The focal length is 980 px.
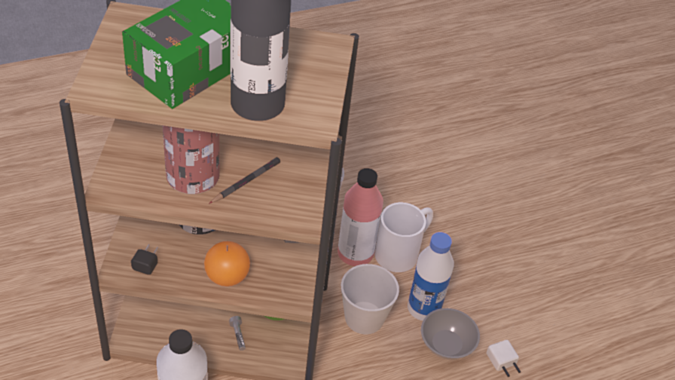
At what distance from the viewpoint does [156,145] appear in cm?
124.7

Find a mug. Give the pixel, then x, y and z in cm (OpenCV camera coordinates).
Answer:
(399,246), at (9.7, 8.9, 152.6)

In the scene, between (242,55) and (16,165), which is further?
(16,165)

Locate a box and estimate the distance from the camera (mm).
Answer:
(180,50), 1030 mm

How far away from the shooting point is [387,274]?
58.00 inches

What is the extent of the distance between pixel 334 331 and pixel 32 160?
607 mm

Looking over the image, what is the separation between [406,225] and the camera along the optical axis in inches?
62.49

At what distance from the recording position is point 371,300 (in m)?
1.519

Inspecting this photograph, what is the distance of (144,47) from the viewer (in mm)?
1029

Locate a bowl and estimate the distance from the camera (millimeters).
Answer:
(450, 333), 1497 millimeters

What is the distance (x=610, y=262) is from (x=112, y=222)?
0.823 meters

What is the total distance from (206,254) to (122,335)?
0.239 metres

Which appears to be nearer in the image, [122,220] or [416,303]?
[122,220]

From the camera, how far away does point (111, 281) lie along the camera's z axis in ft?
4.260

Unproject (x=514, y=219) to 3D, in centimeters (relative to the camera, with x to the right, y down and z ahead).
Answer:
(30.1, 5.1, 167.1)

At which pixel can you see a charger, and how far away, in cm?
(145, 261), 129.7 cm

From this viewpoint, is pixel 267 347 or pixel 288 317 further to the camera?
pixel 267 347

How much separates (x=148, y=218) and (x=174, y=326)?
0.322 m

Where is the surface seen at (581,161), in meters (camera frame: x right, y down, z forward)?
(0.443, -0.051, 1.780)

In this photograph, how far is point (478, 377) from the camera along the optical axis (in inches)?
57.22

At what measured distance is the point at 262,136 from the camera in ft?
3.460
